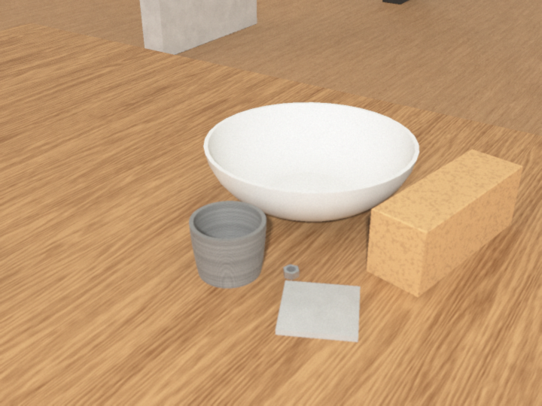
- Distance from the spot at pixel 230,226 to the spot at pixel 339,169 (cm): 14cm
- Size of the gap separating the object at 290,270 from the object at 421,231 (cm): 5cm
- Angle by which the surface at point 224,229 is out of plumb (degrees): 6 deg
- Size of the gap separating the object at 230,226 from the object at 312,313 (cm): 2cm
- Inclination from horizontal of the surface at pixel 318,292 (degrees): 0 deg
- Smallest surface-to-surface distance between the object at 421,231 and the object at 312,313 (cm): 2cm
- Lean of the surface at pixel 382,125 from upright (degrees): 14 deg
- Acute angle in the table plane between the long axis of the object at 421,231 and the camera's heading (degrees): 45 deg
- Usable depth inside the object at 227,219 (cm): 4cm
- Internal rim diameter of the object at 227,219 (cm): 4cm
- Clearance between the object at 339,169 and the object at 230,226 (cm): 1cm
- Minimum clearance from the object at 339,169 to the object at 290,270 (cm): 4cm
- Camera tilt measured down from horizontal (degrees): 30 deg
